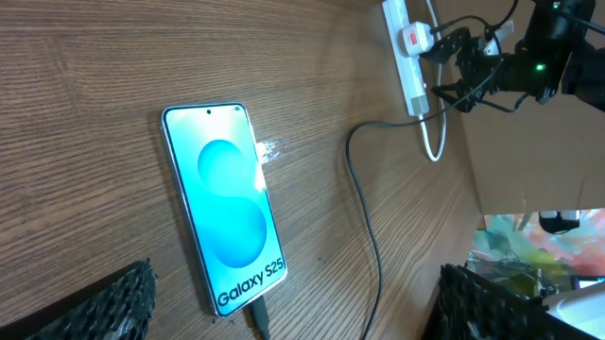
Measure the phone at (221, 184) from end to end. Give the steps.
Physical size ~ 14.5 cm
Opposite edges: (200, 104), (251, 299)
Size in the image = sqrt((251 - 200)**2 + (299 - 104)**2) = 202 px
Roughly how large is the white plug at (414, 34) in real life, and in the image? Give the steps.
Physical size ~ 4.8 cm
Opposite edges: (411, 24), (420, 53)
Size in the image = sqrt((420 - 411)**2 + (53 - 24)**2) = 30 px
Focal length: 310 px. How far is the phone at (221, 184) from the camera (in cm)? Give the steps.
Depth = focal length * physical size / size in the image = 310 * 14.5 / 202 = 22.3 cm
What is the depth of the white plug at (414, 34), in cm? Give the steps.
Depth = focal length * physical size / size in the image = 310 * 4.8 / 30 = 49.6 cm
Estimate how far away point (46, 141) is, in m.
0.15
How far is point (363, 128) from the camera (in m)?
0.41
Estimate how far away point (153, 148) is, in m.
0.19
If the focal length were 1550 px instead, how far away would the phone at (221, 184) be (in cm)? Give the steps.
Depth = focal length * physical size / size in the image = 1550 * 14.5 / 202 = 111.3 cm
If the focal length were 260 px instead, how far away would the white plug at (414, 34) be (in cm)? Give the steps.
Depth = focal length * physical size / size in the image = 260 * 4.8 / 30 = 41.6 cm
